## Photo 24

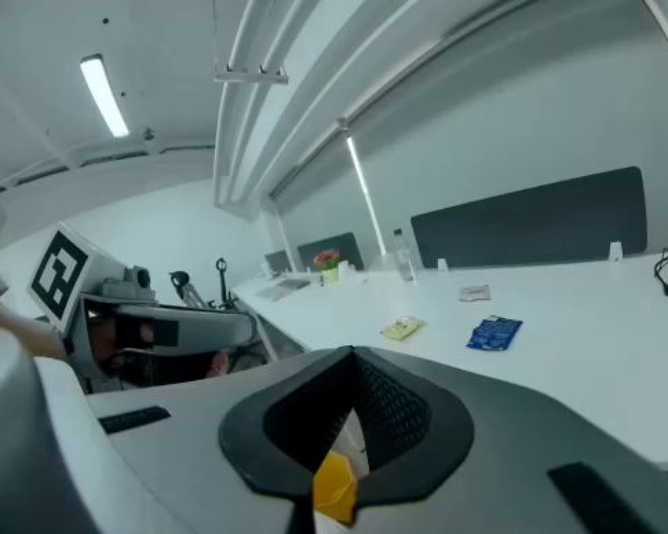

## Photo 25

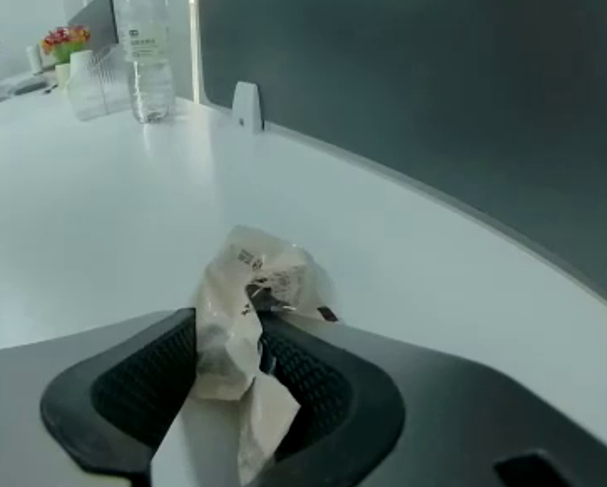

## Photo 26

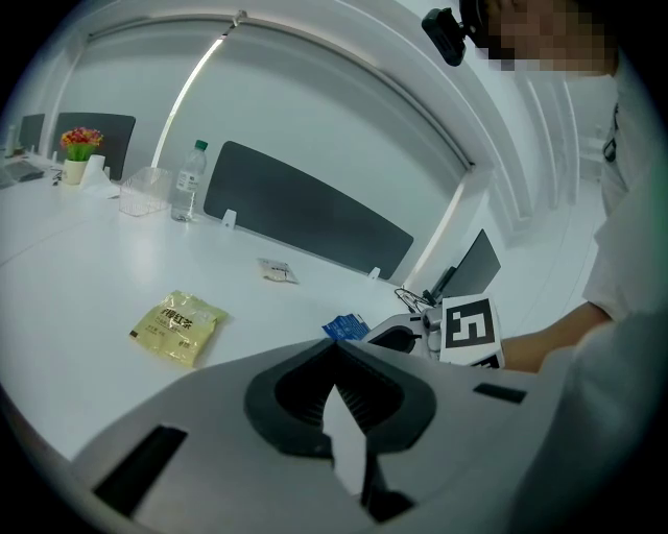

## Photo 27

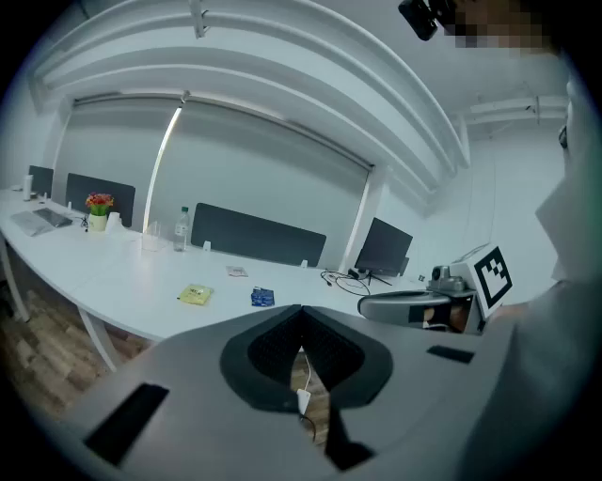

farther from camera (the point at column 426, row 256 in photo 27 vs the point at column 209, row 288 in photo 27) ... The point at column 426, row 256 in photo 27.
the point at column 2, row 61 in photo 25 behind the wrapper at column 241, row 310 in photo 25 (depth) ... 0.8 m.
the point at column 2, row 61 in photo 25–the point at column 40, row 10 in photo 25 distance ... 0.7 m.
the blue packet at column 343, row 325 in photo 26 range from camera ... 0.3 m.
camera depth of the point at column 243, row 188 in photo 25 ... 0.2 m.
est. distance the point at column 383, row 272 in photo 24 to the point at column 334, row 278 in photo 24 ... 0.3 m.
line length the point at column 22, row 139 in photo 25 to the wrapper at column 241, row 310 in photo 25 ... 0.4 m.
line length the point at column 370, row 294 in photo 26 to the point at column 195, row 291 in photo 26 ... 0.5 m.
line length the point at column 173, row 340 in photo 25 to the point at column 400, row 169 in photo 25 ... 0.2 m.
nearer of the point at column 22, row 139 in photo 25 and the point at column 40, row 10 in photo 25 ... The point at column 22, row 139 in photo 25.
